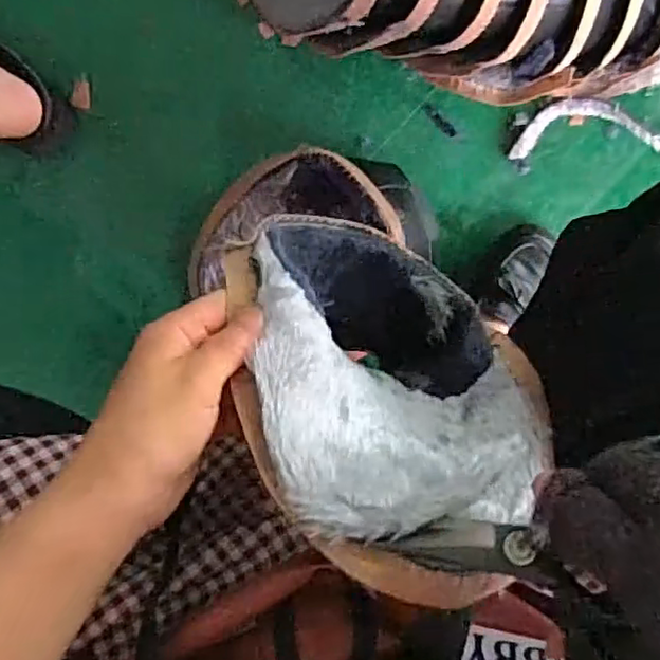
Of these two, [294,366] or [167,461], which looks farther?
[294,366]

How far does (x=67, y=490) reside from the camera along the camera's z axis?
10.59 inches

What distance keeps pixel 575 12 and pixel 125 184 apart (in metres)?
0.45

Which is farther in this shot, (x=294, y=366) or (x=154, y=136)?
(x=154, y=136)

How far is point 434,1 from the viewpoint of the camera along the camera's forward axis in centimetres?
52.8

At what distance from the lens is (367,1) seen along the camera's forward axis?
0.53 metres

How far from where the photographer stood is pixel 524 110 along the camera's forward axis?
67.2 cm

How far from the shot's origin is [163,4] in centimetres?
64.5

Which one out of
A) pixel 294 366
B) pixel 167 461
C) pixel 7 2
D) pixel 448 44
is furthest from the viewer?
pixel 7 2

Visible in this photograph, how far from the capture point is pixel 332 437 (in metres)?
0.30

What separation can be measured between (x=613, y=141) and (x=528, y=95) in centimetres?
12.9

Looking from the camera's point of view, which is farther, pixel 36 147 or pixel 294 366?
pixel 36 147

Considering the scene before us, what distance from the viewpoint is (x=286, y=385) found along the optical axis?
0.980 feet

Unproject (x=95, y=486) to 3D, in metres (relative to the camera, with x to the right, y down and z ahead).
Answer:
(-0.087, 0.057, 0.266)

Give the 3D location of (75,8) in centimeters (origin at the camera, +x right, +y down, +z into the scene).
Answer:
(-24.2, -30.6, 63.5)

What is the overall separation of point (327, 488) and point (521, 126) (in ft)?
1.70

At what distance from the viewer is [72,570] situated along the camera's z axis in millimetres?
270

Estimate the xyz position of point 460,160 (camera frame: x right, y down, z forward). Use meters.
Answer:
(0.135, -0.175, 0.676)

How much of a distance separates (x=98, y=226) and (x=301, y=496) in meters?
0.48

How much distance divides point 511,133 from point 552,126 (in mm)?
46

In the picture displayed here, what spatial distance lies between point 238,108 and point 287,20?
99 mm

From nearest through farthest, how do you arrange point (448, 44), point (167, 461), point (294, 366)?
point (167, 461), point (294, 366), point (448, 44)

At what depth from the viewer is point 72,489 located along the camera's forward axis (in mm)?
268
